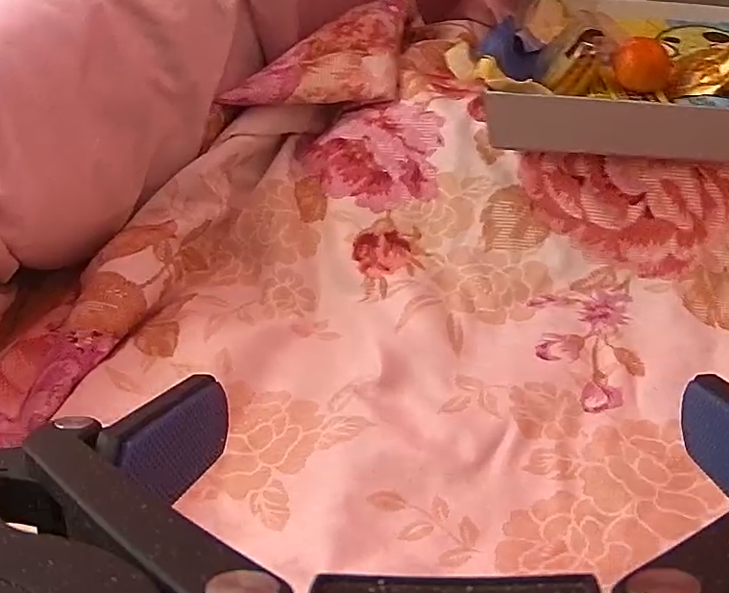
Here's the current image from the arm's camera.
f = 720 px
Seen from the camera, of the point at [450, 6] and the small orange fruit at [642, 63] the further one is the point at [450, 6].
The small floral pillow at [342, 66] is at a depth of 46.6 centimeters.
The image puts the point at [31, 280] at a depth of 42.8 centimeters.
The depth at the point at [301, 284] is 42.5 centimeters.
